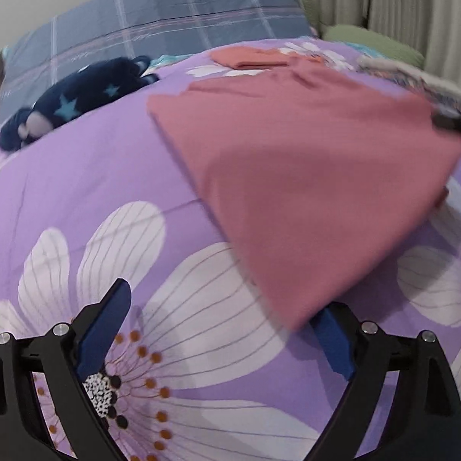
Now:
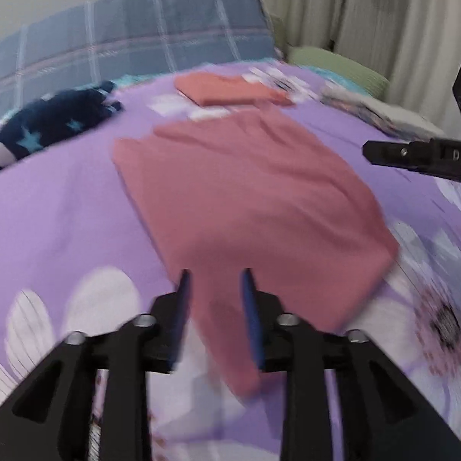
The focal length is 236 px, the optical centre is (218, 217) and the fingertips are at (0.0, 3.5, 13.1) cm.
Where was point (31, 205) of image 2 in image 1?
[65, 157]
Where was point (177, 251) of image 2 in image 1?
[209, 176]
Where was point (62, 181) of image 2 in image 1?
[98, 134]
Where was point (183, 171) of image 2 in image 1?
[218, 113]
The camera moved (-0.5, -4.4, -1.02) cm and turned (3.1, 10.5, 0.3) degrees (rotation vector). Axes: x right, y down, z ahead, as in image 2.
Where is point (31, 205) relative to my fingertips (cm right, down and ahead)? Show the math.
In image 1: (65, 157)
Lens distortion: too large to triangulate
Depth ≈ 21.2 cm
Right of the camera ≈ -21.9 cm
Down from the camera ≈ -1.5 cm
Offset = (right, down, depth) - fingertips = (-21.9, -1.5, 21.2) - (0.0, 3.5, 13.1) = (-21.9, -5.0, 8.1) cm
If I closed now, would that point be between the fingertips? no
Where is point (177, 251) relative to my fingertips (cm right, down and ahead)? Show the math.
In image 1: (209, 176)
Lens distortion: small
With the camera's turn undone = (209, 176) rotated by (-3.1, -10.5, -0.3) degrees = (165, 188)
Disparity in y = 188 - 251 = -63 px
Pixels from centre = 188 - 217 = -29 px
Depth = (focal length * move down - pixels from centre * move ahead) / disparity = (236 * (-4.4) - (-29) * (-1.02)) / (-63) = (-1038.4 - 29.58) / (-63) = -1067.98 / (-63) = 17.0 cm
Right of the camera = (x - centre x) * depth / focal length = (177 - 218) * 17.0 / 236 = -3.0 cm
Down from the camera = (y - centre y) * depth / focal length = (251 - 217) * 17.0 / 236 = 2.4 cm
Offset = (right, down, depth) - fingertips = (-3.0, 2.4, 17.0) - (0.0, 3.5, 13.1) = (-3.0, -1.1, 3.9) cm
If I closed now, would that point be between the fingertips? no
